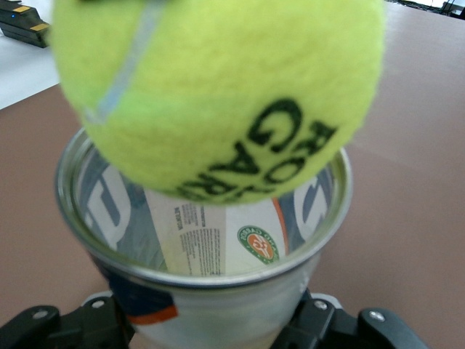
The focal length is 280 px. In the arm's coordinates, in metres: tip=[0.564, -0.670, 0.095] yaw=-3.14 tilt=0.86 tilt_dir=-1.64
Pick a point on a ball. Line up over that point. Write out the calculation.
Ball: pixel (218, 94)
Spot straight below the gripper: (214, 331)
Error right in the picture ≈ -0.002 m
Error up in the picture ≈ -0.019 m (measured in the arm's xy plane; from this camera angle, the point appears above the landing spot)
Picture right, in the arm's axes = (cos(yaw), sin(yaw)) = (cos(-3.14), sin(-3.14)) = (-1.000, -0.002)
Picture up, in the arm's axes = (-sin(yaw), cos(yaw)) = (0.002, -1.000)
Move = error right * picture right + error up * picture up = -0.002 * (-1.000, -0.002) + (-0.019) * (0.002, -1.000) = (0.002, 0.019) m
Goal = tip + move = (0.564, -0.670) + (0.002, 0.019) = (0.566, -0.651) m
Length of the move = sqrt(0.002^2 + 0.019^2) = 0.019 m
Lined up to begin with (within 0.02 m)? 0.019 < 0.02, so yes
